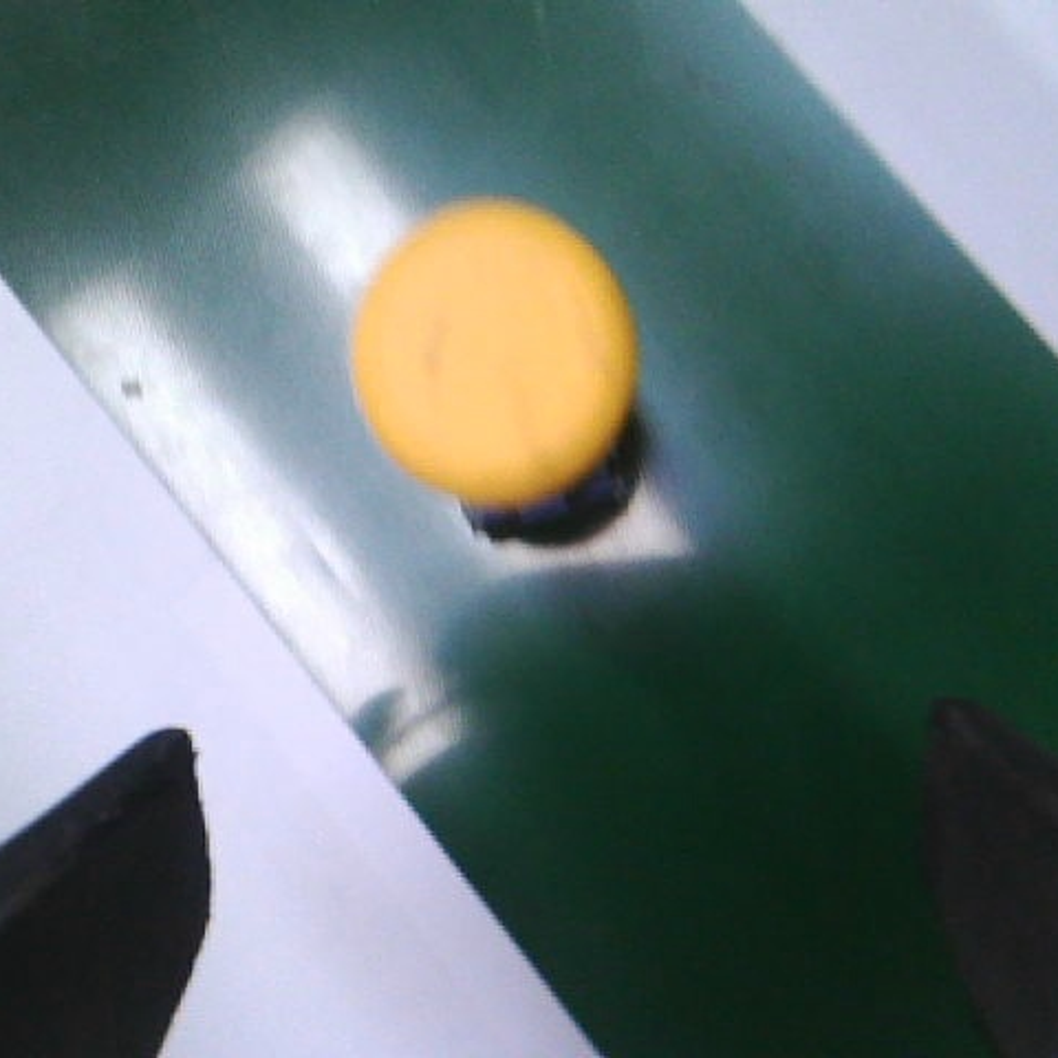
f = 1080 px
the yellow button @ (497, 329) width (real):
38 millimetres.
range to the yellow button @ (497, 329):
137 millimetres.
